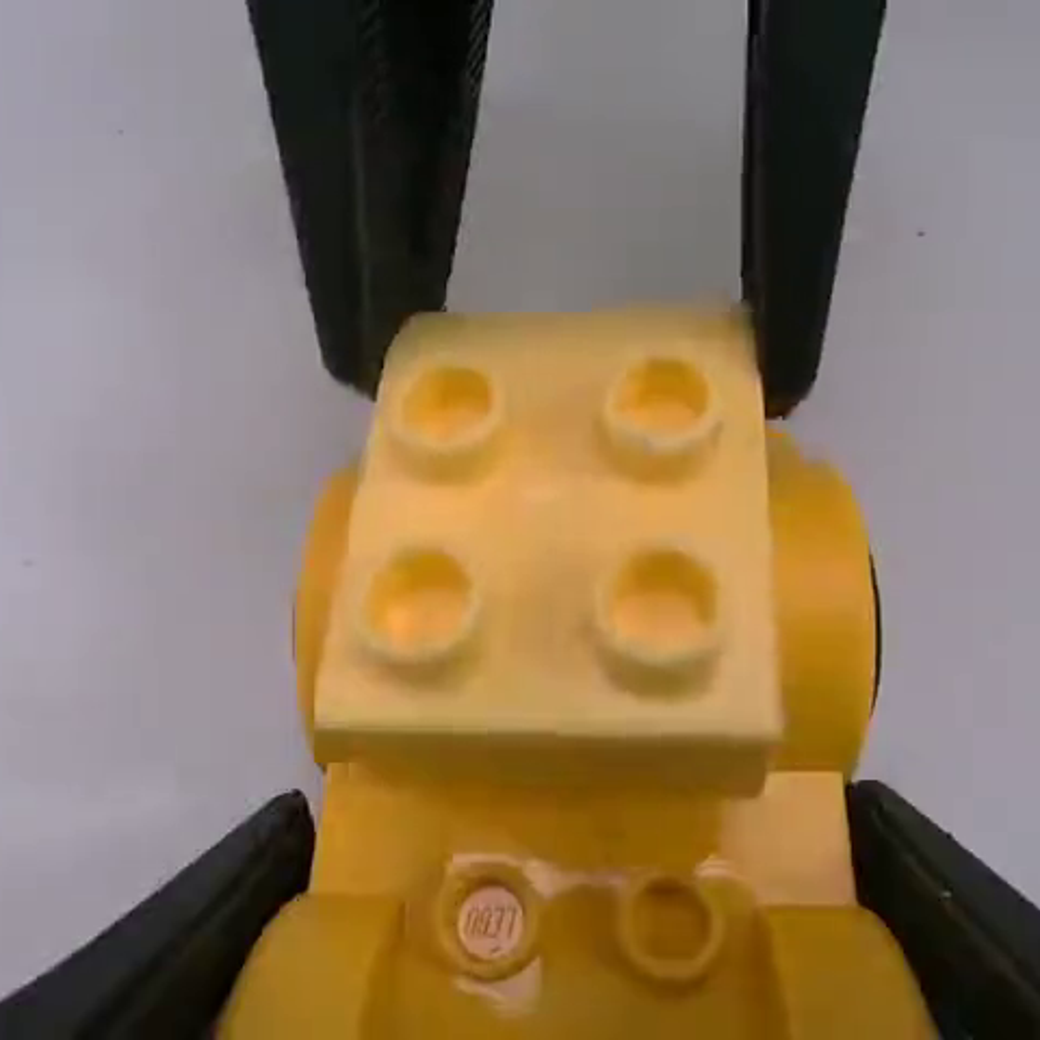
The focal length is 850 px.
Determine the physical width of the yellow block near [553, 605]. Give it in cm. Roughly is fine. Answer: 3
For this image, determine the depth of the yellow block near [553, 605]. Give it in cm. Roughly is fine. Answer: 7
